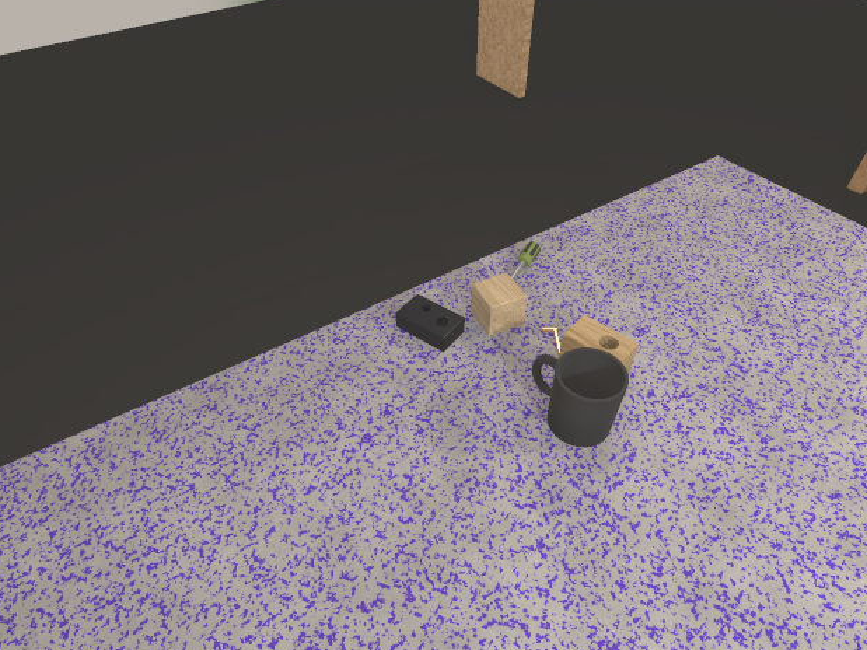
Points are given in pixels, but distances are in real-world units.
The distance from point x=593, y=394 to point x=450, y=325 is 182 mm.
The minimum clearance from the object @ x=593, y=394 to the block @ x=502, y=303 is 93 mm.
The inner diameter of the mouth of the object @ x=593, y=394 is 63 mm.
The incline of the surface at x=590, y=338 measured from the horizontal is 1°.
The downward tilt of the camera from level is 45°.
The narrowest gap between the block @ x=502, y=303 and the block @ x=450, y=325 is 23 mm.
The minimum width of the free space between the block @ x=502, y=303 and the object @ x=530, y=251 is 18 mm.
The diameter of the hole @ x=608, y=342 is 21 mm.
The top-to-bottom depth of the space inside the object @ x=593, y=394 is 71 mm.
